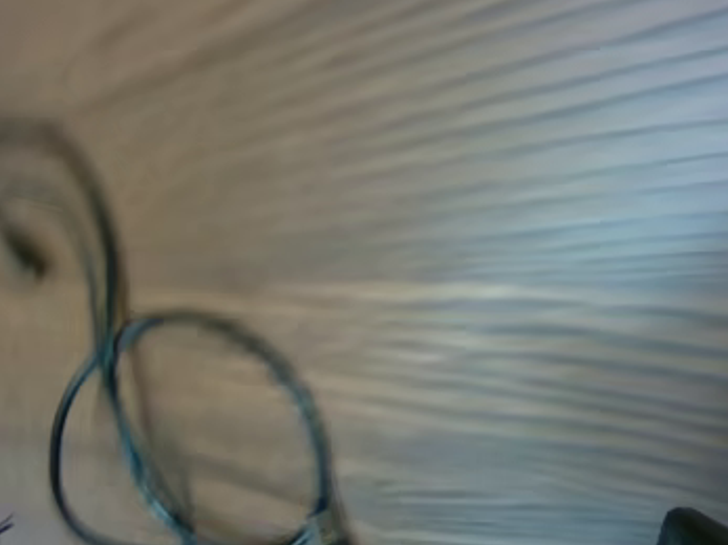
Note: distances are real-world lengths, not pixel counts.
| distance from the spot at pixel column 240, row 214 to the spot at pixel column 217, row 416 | 8.7 cm. |
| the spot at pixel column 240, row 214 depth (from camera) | 27.8 cm. |
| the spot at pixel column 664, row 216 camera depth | 21.0 cm. |
